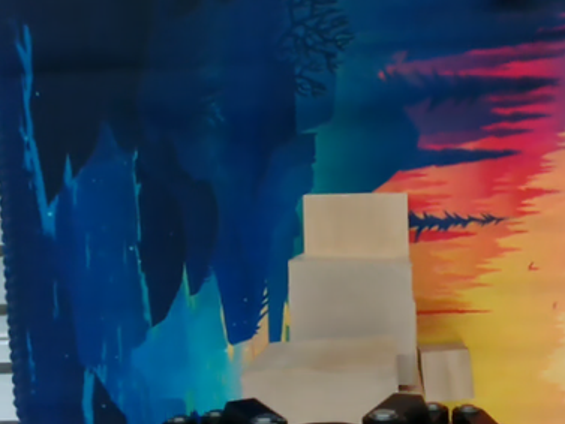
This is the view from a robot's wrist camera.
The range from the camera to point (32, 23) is 47.1 centimetres.
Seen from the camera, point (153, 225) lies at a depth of 45.9 centimetres.
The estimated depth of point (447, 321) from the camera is 42.9 centimetres.
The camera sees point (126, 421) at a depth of 46.3 centimetres.
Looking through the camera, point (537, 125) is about 42.0 centimetres away.
